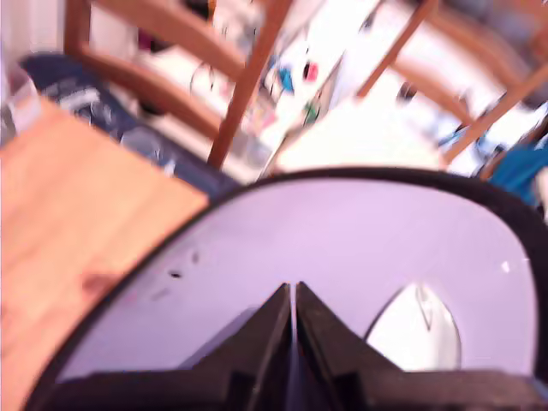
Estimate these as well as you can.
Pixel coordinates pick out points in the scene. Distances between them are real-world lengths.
<question>Kindly provide the distance between the spot at 301,294 and the spot at 24,301. Tell me briefly.</question>
<answer>Just about 37.0 cm.</answer>
<question>Between the spot at 301,294 and the spot at 45,316, how much farther out is the latter? Tell me briefly.</question>
<answer>Just about 26.1 cm.</answer>
<question>Report the depth value at the spot at 232,54. Tell me briefly.</question>
<answer>Its depth is about 61.9 cm.</answer>
<question>Need to know if the spot at 416,396 is further from the camera than the spot at 348,360. Yes or no?</question>
<answer>No.</answer>
<question>At what distance from the camera does the spot at 24,301 appear? Tell me briefly.</question>
<answer>It's roughly 37.9 cm from the lens.</answer>
<question>depth of the spot at 288,311
Tell me briefly.</question>
<answer>11.3 cm from the camera.</answer>
<question>How far from the spot at 416,396 is the spot at 348,360? Tell me briefly.</question>
<answer>That's roughly 3.0 cm.</answer>
<question>What's the 3D distance the spot at 288,311 to the spot at 232,54? Tell me briefly.</question>
<answer>That's roughly 57.8 cm.</answer>
